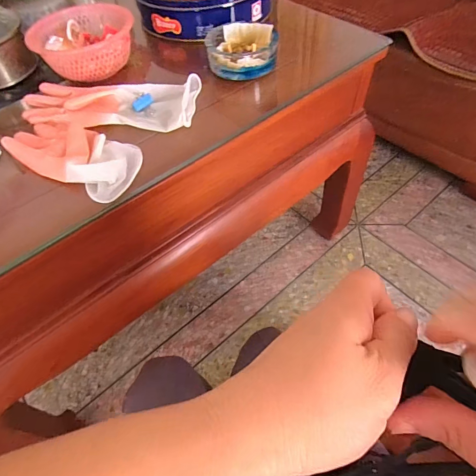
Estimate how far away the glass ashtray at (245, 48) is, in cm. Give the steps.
Edge pixels: (204, 43), (278, 43)
Real size: about 13.2 cm
Size in the image = 278 - 204 = 74 px
Focal length: about 340 px
Distance = focal length * real size / size in the image = 340 * 13.2 / 74 = 60.6 cm
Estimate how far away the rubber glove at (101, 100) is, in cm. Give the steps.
Edge pixels: (22, 112), (197, 100)
Real size: about 28.4 cm
Size in the image = sqrt((197 - 22)^2 + (112 - 100)^2) = 175 px
Distance = focal length * real size / size in the image = 340 * 28.4 / 175 = 55.2 cm
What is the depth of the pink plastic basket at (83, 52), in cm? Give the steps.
Edge pixels: (25, 43), (131, 43)
Real size: about 19.0 cm
Size in the image = 131 - 25 = 106 px
Distance = focal length * real size / size in the image = 340 * 19.0 / 106 = 60.9 cm
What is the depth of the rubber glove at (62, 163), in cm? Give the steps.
Edge pixels: (2, 137), (122, 194)
Real size: about 18.8 cm
Size in the image = sqrt((122 - 2)^2 + (194 - 137)^2) = 133 px
Distance = focal length * real size / size in the image = 340 * 18.8 / 133 = 48.1 cm
